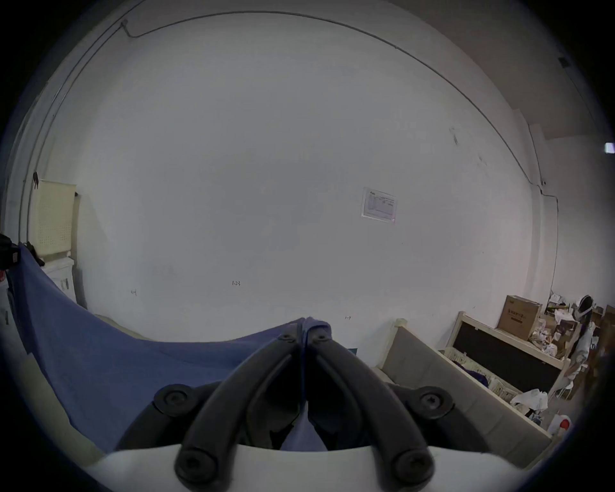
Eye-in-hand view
Which is at a greater distance from the camera, point 366,361 or point 161,323?
Answer: The more distant is point 366,361.
Less than 200 centimetres from the camera: is that where the paper sheet near 380,204 is? (yes/no)
Answer: yes
Say the depth of point 259,241. Give it in centimeters. Round it.
Answer: Depth: 82 centimetres.
Would you say point 343,218 lies more than 40 centimetres from where the camera is? (yes/no)
Answer: yes
How far from the camera would you say point 178,127 is, in centimeters? Round it.
Answer: It's 67 centimetres away.
Distance between point 259,241 and the paper sheet near 380,204 please
Give it in centimeters. Round it.
Answer: Approximately 65 centimetres.
Find the distance between point 423,154 and the camera. Give it in centimeters. Round it.
Answer: That's 95 centimetres.
Please verify whether the lens is less than 30 centimetres from point 180,155. (yes/no)
Answer: no
